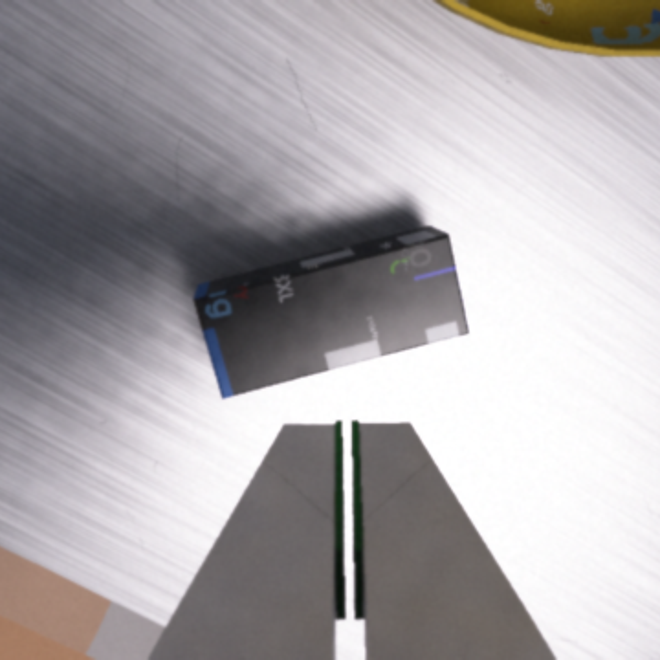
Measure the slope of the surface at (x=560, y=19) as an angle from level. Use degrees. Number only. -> 50
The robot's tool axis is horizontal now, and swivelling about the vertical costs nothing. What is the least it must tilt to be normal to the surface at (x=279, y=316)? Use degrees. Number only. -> 90
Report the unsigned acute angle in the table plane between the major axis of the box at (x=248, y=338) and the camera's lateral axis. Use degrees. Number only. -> 14
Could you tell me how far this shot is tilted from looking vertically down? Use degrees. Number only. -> 13
